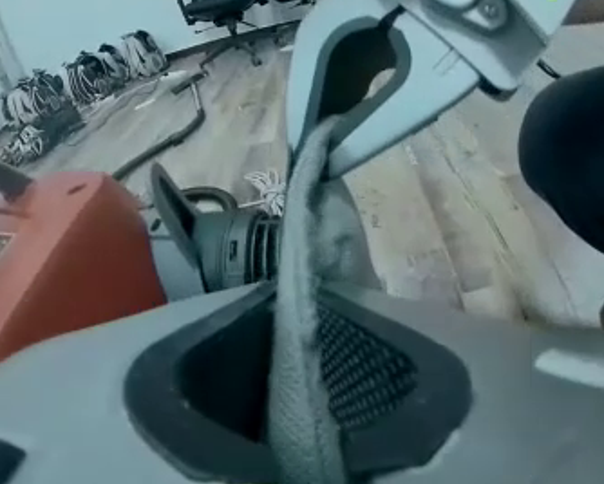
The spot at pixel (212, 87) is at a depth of 4.4 feet.
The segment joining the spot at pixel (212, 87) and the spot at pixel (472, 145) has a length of 4.5 feet.
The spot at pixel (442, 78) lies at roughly 0.3 feet from the camera.
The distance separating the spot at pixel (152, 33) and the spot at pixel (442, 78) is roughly 9.7 feet.
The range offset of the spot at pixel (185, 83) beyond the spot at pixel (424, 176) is 2.6 feet.
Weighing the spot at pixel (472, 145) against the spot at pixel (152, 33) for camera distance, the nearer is the spot at pixel (472, 145).
